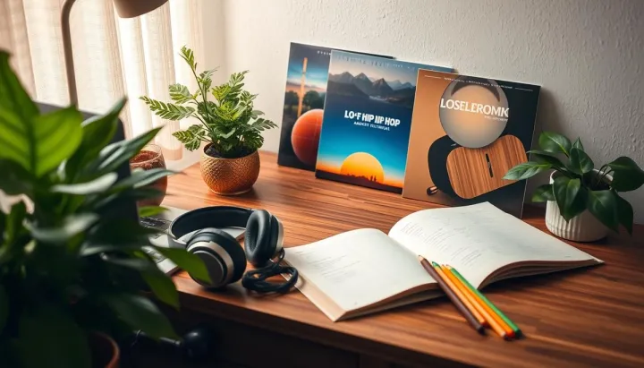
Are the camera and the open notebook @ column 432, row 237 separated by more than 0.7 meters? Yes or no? yes
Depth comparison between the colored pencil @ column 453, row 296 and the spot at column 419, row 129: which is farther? the spot at column 419, row 129
